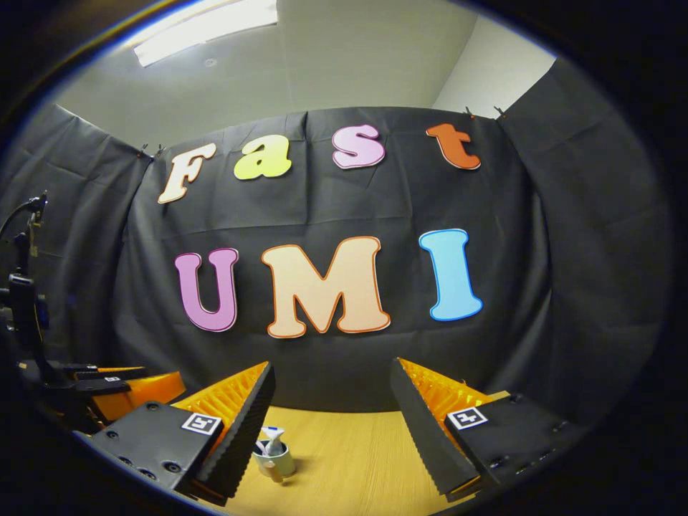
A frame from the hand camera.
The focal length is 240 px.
Question: Say the depth of the surface at x=296, y=162. Roughly is fine. Use a full sentence.
Answer: The distance between the lens and the surface at x=296, y=162 is 765 millimetres.

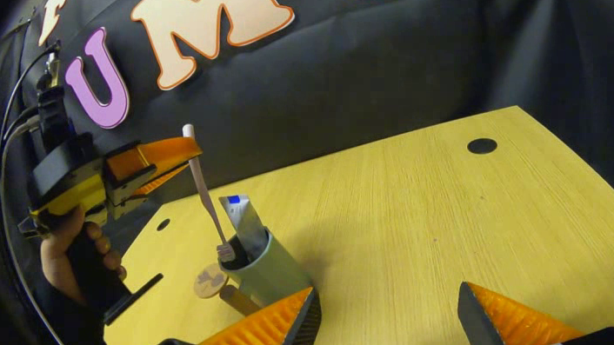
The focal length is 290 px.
Question: Say the depth of the surface at x=313, y=86. Roughly is fine. Use a full sentence.
Answer: The distance between the lens and the surface at x=313, y=86 is 566 millimetres.

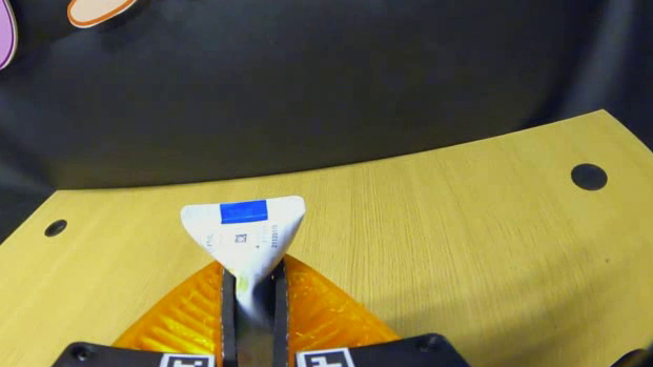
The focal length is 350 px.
Question: Say the depth of the toothpaste at x=244, y=236. Roughly is fine. Use a full sentence.
Answer: The distance between the lens and the toothpaste at x=244, y=236 is 130 millimetres.

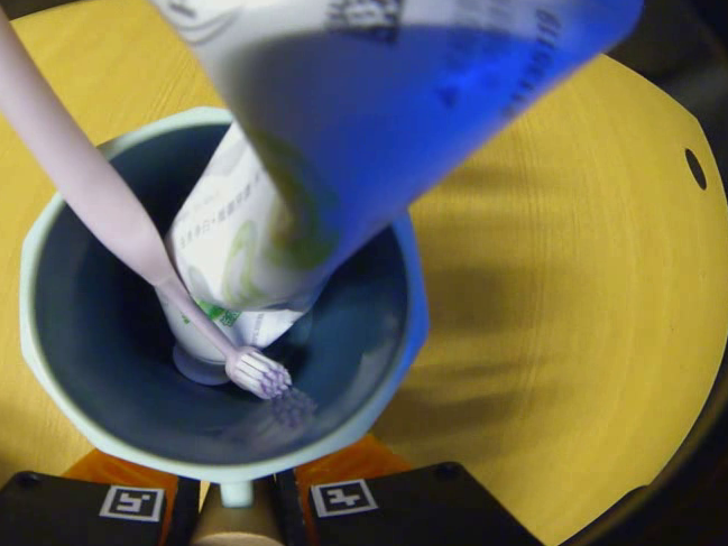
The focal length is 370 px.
Question: Say the depth of the surface at x=429, y=408. Roughly is fine. Use a full sentence.
Answer: The distance between the lens and the surface at x=429, y=408 is 160 millimetres.

